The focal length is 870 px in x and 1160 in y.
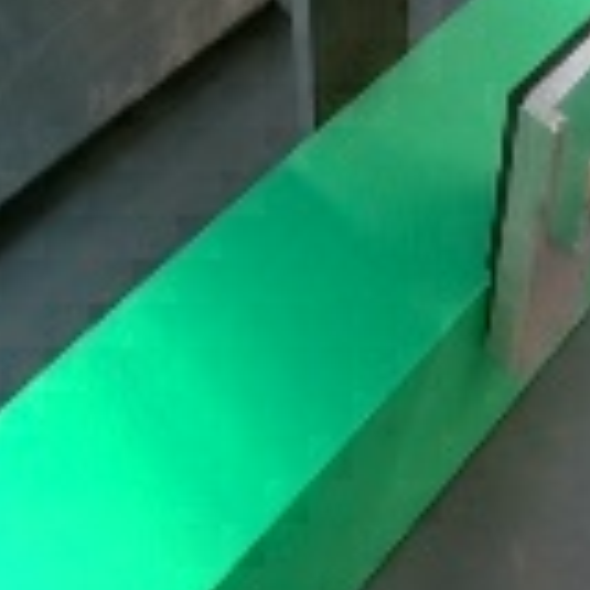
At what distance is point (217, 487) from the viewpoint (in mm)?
111

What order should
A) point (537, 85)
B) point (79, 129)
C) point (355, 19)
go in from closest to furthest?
point (537, 85) → point (355, 19) → point (79, 129)

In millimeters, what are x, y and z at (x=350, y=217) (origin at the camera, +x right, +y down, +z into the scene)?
(9, -9, 134)

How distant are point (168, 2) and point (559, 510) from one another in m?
0.120

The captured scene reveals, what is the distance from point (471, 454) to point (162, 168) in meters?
0.088

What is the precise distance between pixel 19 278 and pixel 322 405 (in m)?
0.093

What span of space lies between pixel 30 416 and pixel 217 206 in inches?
3.25

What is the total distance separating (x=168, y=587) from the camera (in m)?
0.105

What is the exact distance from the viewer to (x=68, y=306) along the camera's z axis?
182 mm

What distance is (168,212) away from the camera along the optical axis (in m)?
0.194

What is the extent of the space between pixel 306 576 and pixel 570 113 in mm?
60

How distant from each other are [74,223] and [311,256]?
0.265 feet

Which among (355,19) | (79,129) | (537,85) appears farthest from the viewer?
(79,129)

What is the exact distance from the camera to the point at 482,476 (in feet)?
0.509

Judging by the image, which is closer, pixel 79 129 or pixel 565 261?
pixel 565 261

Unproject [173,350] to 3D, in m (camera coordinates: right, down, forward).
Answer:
(-0.017, 0.006, 0.122)

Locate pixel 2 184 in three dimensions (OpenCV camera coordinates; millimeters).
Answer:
(-59, -16, 183)

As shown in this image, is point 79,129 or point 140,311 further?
point 79,129

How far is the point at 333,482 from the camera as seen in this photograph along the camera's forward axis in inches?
4.61

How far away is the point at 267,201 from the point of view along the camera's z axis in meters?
0.136

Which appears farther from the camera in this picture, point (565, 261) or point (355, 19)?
point (355, 19)

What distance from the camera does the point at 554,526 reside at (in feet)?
0.488

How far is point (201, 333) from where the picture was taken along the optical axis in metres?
0.124
